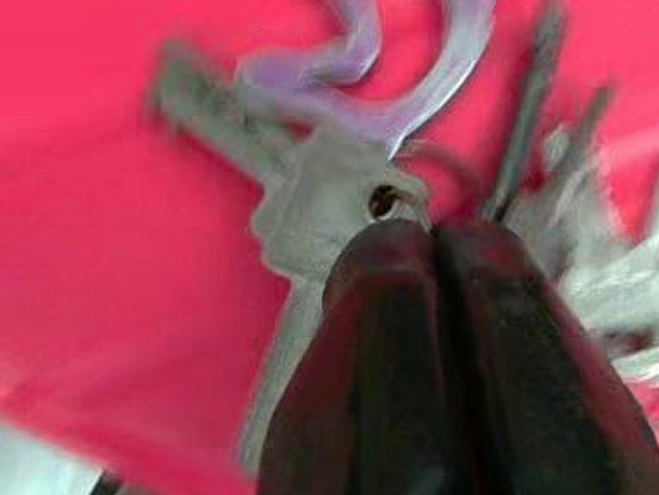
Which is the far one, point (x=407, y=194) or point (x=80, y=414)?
point (x=80, y=414)
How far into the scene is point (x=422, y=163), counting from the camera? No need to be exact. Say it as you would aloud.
twelve centimetres
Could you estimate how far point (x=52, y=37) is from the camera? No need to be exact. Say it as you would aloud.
twelve centimetres
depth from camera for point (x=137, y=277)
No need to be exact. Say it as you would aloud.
twelve centimetres
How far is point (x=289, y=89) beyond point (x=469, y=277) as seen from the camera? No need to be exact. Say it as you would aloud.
five centimetres
